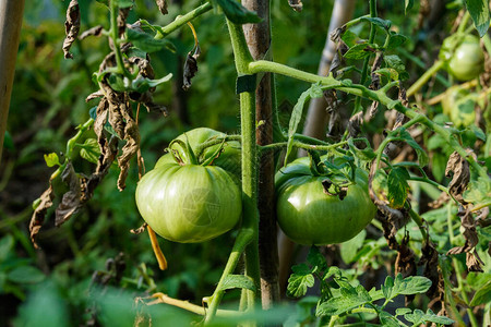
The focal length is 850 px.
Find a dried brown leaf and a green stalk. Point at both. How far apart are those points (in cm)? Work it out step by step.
Dried brown leaf: pixel (128, 146), depth ≈ 69.7 cm
Green stalk: pixel (249, 190), depth ≈ 70.5 cm
Difference across the image ≈ 10.6 cm
Depth difference = 70.5 − 69.7 = 0.8 cm
Total distance = √(difference across the image² + depth difference²) = √(10.6² + 0.8²) = 10.6 cm
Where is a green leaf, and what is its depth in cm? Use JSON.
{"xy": [299, 116], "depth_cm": 63.4}
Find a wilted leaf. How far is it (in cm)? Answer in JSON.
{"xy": [69, 196], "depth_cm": 74.8}
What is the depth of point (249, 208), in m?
0.706
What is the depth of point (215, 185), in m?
0.680
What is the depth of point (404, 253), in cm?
76.9
